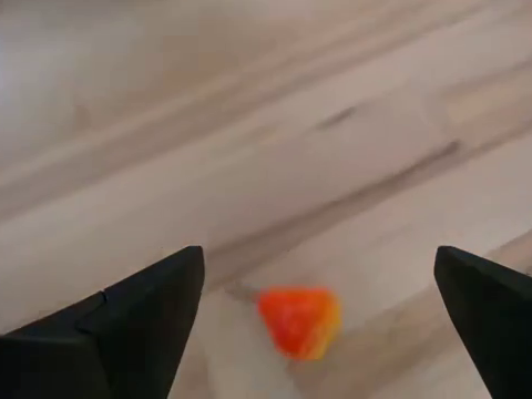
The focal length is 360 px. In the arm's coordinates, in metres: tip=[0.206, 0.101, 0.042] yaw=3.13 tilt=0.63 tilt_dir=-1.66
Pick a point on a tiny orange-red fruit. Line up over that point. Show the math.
Tiny orange-red fruit: pixel (300, 321)
Where the gripper would land: (308, 276)
Gap right in the picture ≈ -0.005 m
Gap up in the picture ≈ -0.018 m
Picture right, in the arm's axes = (cos(yaw), sin(yaw)) = (cos(3.13), sin(3.13)) = (-1.000, 0.012)
Picture up, in the arm's axes = (-sin(yaw), cos(yaw)) = (-0.012, -1.000)
Move = gap right × picture right + gap up × picture up = -0.005 × (-1.000, 0.012) + (-0.018) × (-0.012, -1.000) = (0.005, 0.018) m
New position = tip + move = (0.206, 0.101) + (0.005, 0.018) = (0.211, 0.119) m
Length of the move = √(0.005² + 0.018²) = 0.019 m
Lined up to begin with (within 0.02 m)? 0.019 < 0.02, so yes
